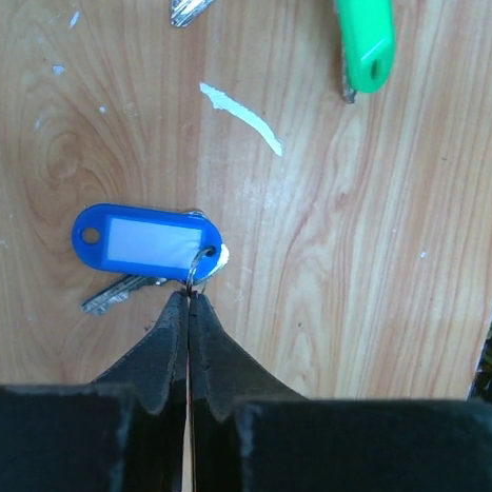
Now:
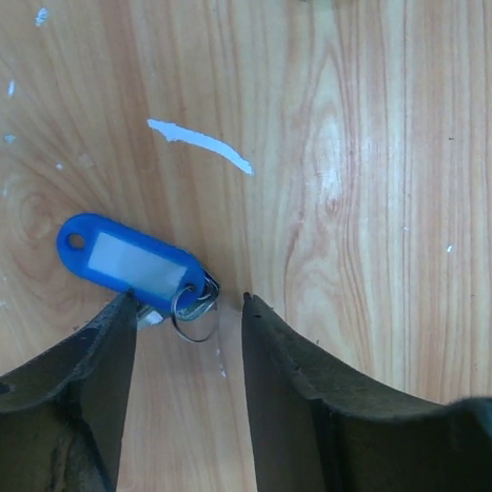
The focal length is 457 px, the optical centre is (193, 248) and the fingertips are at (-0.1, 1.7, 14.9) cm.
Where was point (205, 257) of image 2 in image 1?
[222, 226]
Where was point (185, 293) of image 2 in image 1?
[203, 256]
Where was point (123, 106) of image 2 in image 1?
[181, 65]
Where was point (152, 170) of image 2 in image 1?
[192, 132]
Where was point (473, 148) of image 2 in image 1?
[458, 170]
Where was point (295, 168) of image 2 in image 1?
[318, 157]
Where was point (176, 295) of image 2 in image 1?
[193, 258]
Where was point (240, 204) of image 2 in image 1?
[264, 182]
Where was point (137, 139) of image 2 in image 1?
[186, 99]
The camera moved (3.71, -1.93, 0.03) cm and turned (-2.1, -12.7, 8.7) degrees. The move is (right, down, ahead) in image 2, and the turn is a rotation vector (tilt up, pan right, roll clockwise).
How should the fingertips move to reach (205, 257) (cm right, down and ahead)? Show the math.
Same point in image 1: (222, 226)
Lens distortion: small
Corrected for the turn = (222, 226) rotated by (2.1, 12.7, -8.7) degrees = (322, 196)
Disparity in x = 322 - 205 = 117 px
Pixels from centre = 322 - 193 = 129 px
Depth = (focal length × move right - pixels from centre × move ahead) / disparity = (457 × 3.71 - 129 × 0.03) / 117 = (1695.47 - 3.87) / 117 = 1691.6 / 117 = 14.5 cm
Right of the camera = (x - centre x) × depth / focal length = (205 - 193) × 14.5 / 457 = 0.4 cm
Down from the camera = (y - centre y) × depth / focal length = (257 - 248) × 14.5 / 457 = 0.3 cm
From the fingertips = (right, down, depth) - fingertips = (0.4, 0.3, 14.5) - (-0.1, 1.7, 14.9) = (0.5, -1.4, -0.4) cm
If I closed now, would that point be between the fingertips? maybe
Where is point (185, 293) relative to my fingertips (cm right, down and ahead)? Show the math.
Same point in image 1: (203, 256)
Lens distortion: small
Corrected for the turn = (203, 256) rotated by (2.1, 12.7, -8.7) degrees = (306, 230)
Disparity in x = 306 - 185 = 121 px
Pixels from centre = 306 - 193 = 113 px
Depth = (focal length × move right - pixels from centre × move ahead) / disparity = (457 × 3.71 - 113 × 0.03) / 121 = (1695.47 - 3.39) / 121 = 1692.08 / 121 = 14.0 cm
Right of the camera = (x - centre x) × depth / focal length = (185 - 193) × 14.0 / 457 = -0.2 cm
Down from the camera = (y - centre y) × depth / focal length = (293 - 248) × 14.0 / 457 = 1.4 cm
From the fingertips = (right, down, depth) - fingertips = (-0.2, 1.4, 14.0) - (-0.1, 1.7, 14.9) = (-0.1, -0.3, -0.9) cm
If I closed now, would that point be between the fingertips? yes
